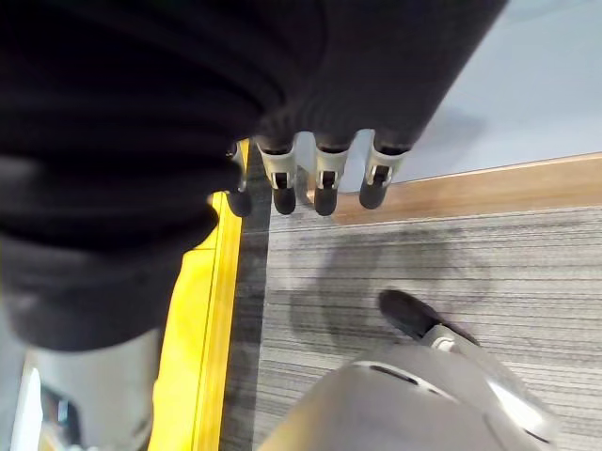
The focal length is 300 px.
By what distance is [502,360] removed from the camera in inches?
19.29

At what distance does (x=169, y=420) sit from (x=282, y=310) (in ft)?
0.98

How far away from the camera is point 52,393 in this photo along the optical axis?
6.7cm

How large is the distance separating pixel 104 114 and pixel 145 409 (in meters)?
0.10

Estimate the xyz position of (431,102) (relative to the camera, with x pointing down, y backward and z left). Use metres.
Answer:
(-0.043, -0.093, -0.045)

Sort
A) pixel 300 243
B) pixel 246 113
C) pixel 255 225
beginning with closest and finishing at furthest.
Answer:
pixel 246 113, pixel 300 243, pixel 255 225

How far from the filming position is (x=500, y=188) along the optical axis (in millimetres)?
452

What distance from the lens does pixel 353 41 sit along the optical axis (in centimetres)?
6.6

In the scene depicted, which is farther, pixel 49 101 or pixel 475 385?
pixel 475 385

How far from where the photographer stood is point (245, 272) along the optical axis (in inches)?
29.59

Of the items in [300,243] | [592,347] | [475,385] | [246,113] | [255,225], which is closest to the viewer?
[246,113]

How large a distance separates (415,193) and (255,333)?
46.6 cm

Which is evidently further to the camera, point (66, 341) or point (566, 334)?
point (566, 334)

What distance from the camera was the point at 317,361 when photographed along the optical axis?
626 millimetres

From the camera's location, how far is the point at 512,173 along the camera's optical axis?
411 millimetres

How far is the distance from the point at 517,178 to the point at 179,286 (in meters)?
0.57

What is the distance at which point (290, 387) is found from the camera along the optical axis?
25.25 inches

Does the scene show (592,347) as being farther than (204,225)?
Yes

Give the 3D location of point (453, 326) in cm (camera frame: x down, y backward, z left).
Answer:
(15.3, -52.9, -29.7)

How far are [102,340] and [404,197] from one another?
20.82 inches

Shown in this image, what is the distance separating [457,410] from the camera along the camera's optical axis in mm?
186

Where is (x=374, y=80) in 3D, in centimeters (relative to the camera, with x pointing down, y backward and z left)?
(-4.4, -8.1, -2.4)

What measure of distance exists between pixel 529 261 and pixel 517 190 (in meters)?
0.14
